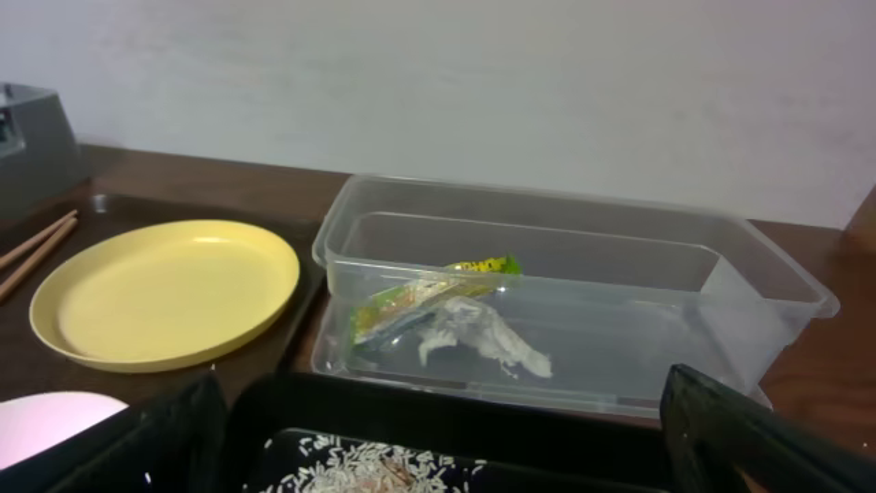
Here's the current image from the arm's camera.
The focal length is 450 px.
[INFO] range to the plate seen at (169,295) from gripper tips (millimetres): 339
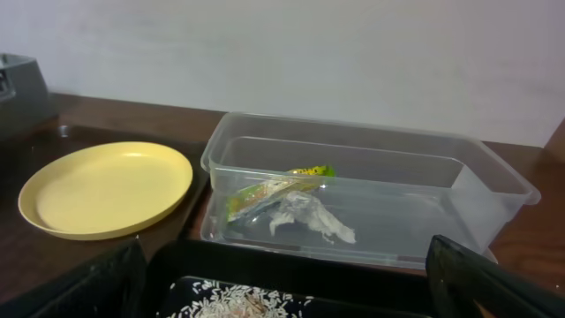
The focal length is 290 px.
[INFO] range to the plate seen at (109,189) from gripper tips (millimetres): 339
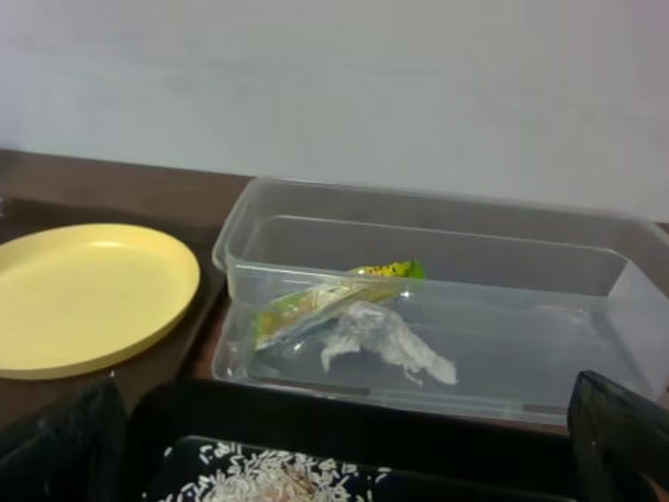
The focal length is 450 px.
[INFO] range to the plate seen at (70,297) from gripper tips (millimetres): 339
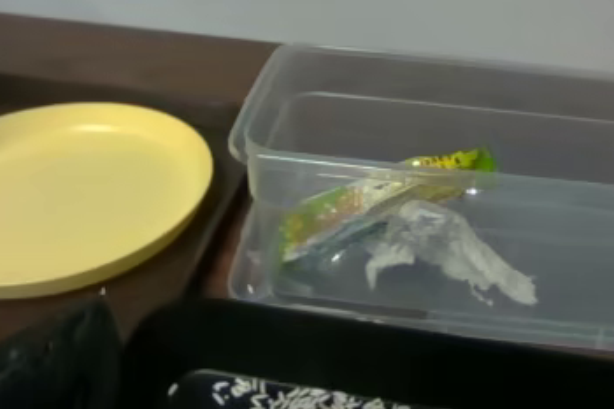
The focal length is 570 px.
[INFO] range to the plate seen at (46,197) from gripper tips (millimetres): 339
